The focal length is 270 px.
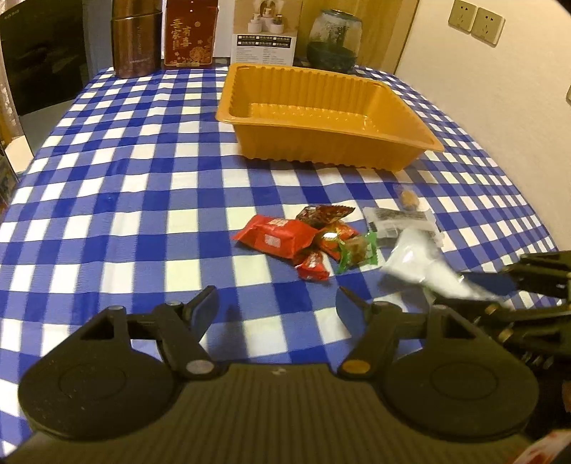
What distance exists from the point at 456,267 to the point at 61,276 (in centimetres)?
38.6

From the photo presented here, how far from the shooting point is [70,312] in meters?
0.152

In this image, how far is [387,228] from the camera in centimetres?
23.4

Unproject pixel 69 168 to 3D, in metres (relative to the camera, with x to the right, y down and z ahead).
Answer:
(-0.258, -0.071, 0.247)

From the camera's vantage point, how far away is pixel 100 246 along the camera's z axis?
19.6 cm

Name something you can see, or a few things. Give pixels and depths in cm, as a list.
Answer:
- orange tray (332,143): 28.2 cm
- blue-and-white checked tablecloth (125,178): 25.1 cm

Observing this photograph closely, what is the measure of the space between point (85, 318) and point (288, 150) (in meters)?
0.261

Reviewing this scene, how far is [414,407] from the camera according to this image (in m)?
0.042

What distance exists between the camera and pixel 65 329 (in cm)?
14.2

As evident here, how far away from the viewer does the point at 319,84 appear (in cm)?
39.5

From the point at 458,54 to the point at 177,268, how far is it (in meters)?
0.771

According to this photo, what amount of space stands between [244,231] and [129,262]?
0.101m

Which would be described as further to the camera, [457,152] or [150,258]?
[457,152]

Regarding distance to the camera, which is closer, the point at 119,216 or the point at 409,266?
the point at 409,266

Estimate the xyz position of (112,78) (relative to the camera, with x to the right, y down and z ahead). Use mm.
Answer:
(-366, -326, 434)

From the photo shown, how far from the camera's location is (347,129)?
25.9 cm

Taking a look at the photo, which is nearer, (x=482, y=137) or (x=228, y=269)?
(x=228, y=269)

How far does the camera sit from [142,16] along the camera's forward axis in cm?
34.7
